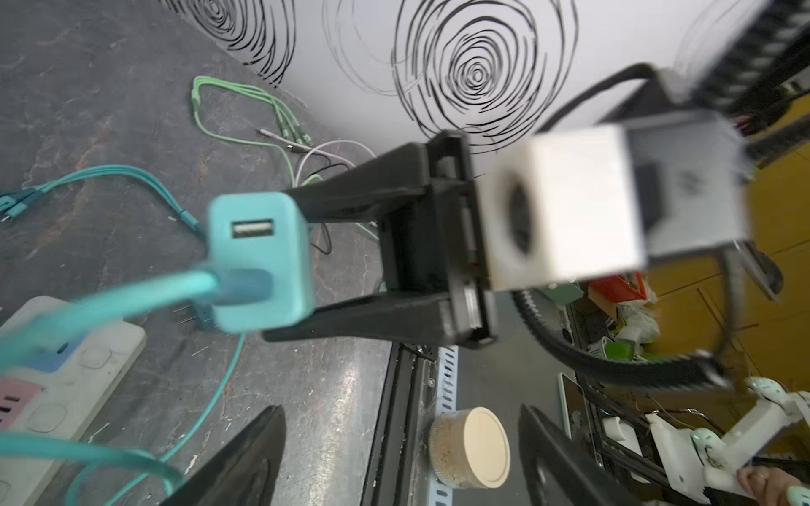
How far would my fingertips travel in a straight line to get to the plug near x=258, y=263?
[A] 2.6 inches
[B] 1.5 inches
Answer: [A]
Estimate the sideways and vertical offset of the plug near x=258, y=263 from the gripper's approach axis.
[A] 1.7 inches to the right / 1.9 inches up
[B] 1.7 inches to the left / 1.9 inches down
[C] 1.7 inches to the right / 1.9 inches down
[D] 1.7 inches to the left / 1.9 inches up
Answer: [D]
